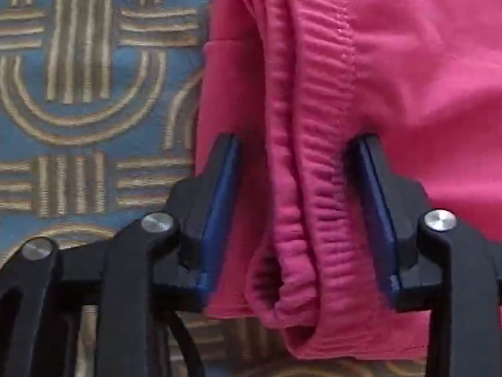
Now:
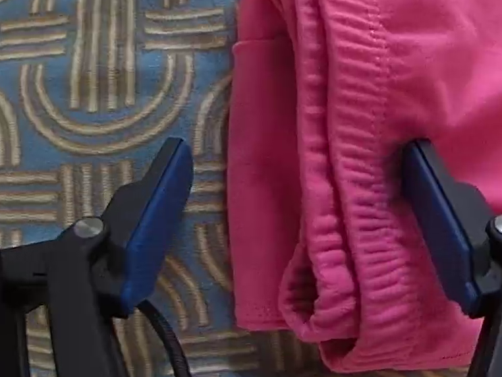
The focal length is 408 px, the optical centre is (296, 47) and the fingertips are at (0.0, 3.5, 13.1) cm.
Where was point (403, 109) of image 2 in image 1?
[367, 106]
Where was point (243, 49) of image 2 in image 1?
[214, 48]
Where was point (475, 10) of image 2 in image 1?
[439, 18]
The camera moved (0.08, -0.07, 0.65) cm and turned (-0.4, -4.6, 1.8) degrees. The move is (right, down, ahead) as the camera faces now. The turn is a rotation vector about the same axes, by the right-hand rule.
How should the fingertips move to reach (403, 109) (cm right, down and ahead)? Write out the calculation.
Match in image 1: (367, 106)
Lens distortion: small
Corrected for the turn = (367, 106) rotated by (0.4, 4.6, -1.8) degrees = (403, 101)
Disparity in y = 101 - 109 = -8 px, too small to triangulate
Depth ≈ 10.9 cm
Right of the camera = (x - centre x) × depth / focal length = (403 - 296) × 10.9 / 408 = 2.9 cm
Down from the camera = (y - centre y) × depth / focal length = (109 - 47) × 10.9 / 408 = 1.7 cm
From the fingertips = (right, down, depth) - fingertips = (2.9, 1.7, 10.9) - (0.0, 3.5, 13.1) = (2.9, -1.8, -2.2) cm
Would closing now pinch that exact spot? no
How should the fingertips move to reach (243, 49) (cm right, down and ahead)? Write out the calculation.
Match in image 1: (214, 48)
Lens distortion: small
Corrected for the turn = (214, 48) rotated by (0.4, 4.6, -1.8) degrees = (248, 47)
Disparity in x = 248 - 243 = 5 px, too small to triangulate
Depth ≈ 13.6 cm
Right of the camera = (x - centre x) × depth / focal length = (243 - 296) × 13.6 / 408 = -1.8 cm
Down from the camera = (y - centre y) × depth / focal length = (49 - 47) × 13.6 / 408 = 0.1 cm
From the fingertips = (right, down, depth) - fingertips = (-1.8, 0.1, 13.6) - (0.0, 3.5, 13.1) = (-1.8, -3.4, 0.5) cm
Would closing now pinch that exact spot? no
